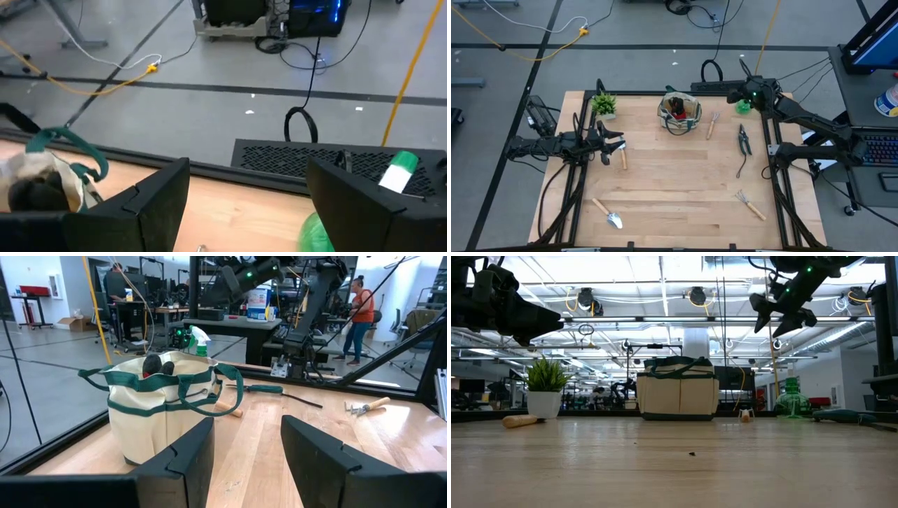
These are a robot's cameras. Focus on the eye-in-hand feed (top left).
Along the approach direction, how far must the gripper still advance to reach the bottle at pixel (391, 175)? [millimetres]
~48 millimetres
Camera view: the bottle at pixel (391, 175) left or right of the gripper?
right
